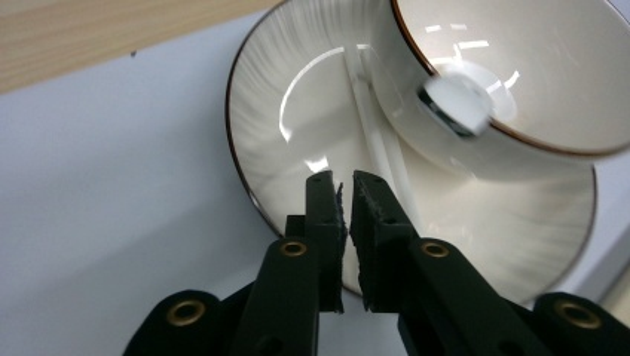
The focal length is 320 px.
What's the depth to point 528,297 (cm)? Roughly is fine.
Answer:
12 cm.
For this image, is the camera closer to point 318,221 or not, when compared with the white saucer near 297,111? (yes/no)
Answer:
Yes.
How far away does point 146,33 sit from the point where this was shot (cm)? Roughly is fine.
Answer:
About 20 cm.
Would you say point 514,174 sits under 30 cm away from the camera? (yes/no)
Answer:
Yes.
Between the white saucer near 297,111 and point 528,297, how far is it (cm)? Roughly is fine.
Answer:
About 13 cm apart.
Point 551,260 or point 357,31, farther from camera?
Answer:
That would be point 357,31.
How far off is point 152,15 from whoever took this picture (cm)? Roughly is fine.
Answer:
Roughly 21 cm.
